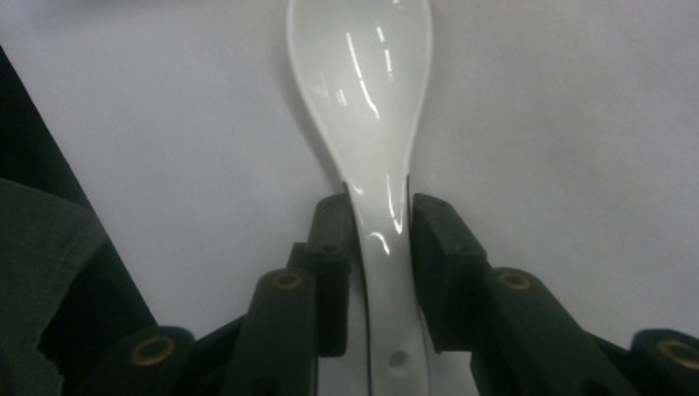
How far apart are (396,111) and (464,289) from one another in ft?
0.160

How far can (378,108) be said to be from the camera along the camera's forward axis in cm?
9.5

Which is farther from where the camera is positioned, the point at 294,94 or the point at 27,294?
the point at 27,294

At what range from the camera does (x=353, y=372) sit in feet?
0.322

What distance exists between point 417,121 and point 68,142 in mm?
116

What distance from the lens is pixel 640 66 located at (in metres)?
0.117

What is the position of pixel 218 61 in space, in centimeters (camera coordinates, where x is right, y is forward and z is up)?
(-4.4, 12.1, 4.7)

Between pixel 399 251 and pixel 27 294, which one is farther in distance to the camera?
pixel 27 294

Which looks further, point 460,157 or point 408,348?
point 460,157

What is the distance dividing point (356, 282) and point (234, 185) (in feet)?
0.170

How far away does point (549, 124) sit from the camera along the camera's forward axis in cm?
11.6

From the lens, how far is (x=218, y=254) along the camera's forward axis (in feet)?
0.376

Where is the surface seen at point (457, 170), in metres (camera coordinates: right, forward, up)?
(0.035, 0.115, 0.009)

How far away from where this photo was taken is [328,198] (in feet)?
0.321

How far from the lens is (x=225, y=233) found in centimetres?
11.5

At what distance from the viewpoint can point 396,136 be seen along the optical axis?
0.094 m

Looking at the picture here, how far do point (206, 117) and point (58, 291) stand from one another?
0.349ft

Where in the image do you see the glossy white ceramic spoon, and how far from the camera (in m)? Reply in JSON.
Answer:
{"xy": [368, 106], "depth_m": 0.095}
